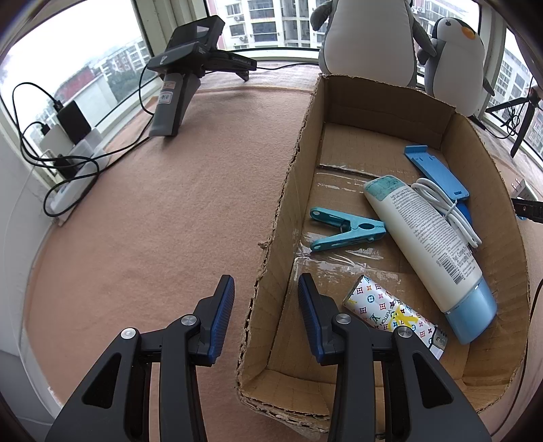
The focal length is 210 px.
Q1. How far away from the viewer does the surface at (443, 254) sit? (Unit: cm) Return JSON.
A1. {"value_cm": 10.4}

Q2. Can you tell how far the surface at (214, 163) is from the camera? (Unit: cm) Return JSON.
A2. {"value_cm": 21.0}

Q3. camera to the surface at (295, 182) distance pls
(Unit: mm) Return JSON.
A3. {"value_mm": 121}

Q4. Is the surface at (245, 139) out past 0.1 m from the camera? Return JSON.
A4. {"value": true}

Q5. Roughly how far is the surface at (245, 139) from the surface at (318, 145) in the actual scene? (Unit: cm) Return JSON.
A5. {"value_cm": 8.6}

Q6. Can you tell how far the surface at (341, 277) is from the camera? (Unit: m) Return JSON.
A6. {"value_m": 0.133}

